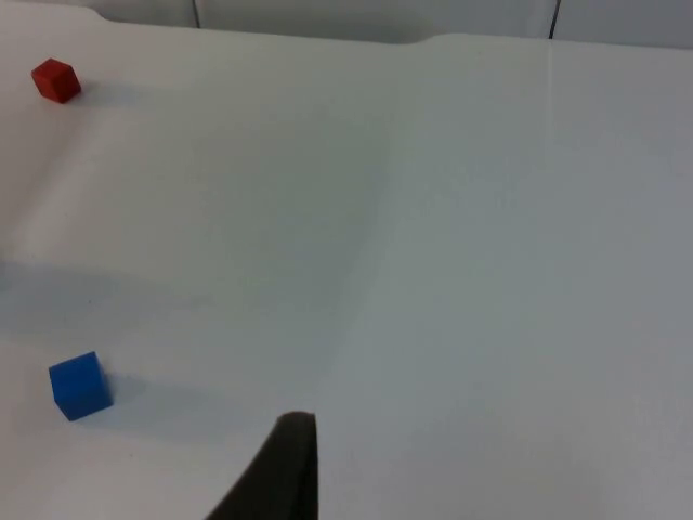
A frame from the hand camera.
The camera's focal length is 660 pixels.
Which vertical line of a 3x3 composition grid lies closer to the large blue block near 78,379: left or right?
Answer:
left
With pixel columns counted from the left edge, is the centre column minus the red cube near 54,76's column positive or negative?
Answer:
positive
